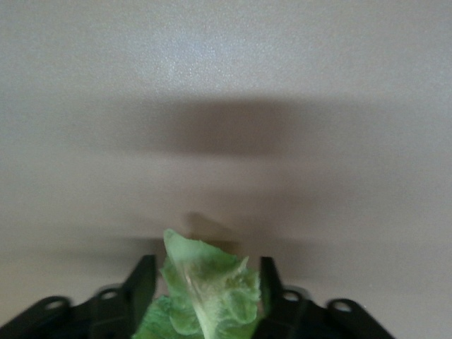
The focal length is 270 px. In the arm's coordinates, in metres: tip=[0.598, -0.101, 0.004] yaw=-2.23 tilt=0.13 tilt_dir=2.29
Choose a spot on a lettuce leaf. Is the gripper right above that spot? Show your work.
Lettuce leaf: pixel (210, 304)
Where the gripper would land: (209, 270)
Error right in the image ~ 0.002 m
Error up in the image ~ -0.009 m
Image right, in the arm's axes = (cos(yaw), sin(yaw)) = (cos(-2.23), sin(-2.23)) = (-0.612, -0.790)
Image up, in the arm's axes = (-sin(yaw), cos(yaw)) = (0.790, -0.612)
Move = error right * image right + error up * image up = 0.002 * (-0.612, -0.790) + (-0.009) * (0.790, -0.612) = (-0.008, 0.004) m
New position = tip + move = (0.598, -0.101) + (-0.008, 0.004) = (0.590, -0.097) m
Distance to move = sqrt((-0.008)**2 + 0.004**2) = 0.009 m
Lined up (within 0.02 m)? 0.009 < 0.02, so yes
